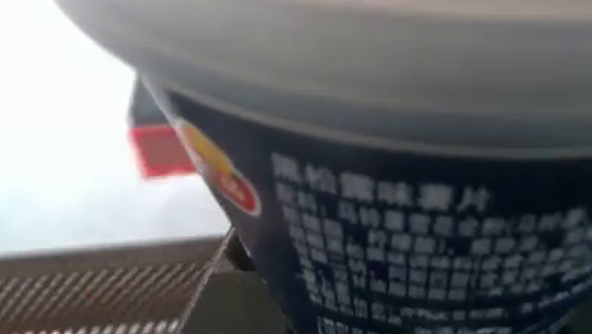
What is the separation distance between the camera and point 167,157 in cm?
38.6

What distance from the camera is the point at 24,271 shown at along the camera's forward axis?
370 mm

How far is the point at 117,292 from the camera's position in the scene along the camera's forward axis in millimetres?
393

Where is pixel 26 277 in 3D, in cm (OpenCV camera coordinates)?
(-18.7, 7.7, 37.4)

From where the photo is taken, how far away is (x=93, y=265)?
37.1 centimetres

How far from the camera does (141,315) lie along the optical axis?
41.0 cm

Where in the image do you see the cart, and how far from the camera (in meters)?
(33, 312), 0.402 meters

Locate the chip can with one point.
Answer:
(454, 268)

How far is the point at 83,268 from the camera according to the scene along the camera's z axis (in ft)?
1.219

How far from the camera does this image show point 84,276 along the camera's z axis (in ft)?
1.239

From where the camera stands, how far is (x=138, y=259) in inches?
14.59
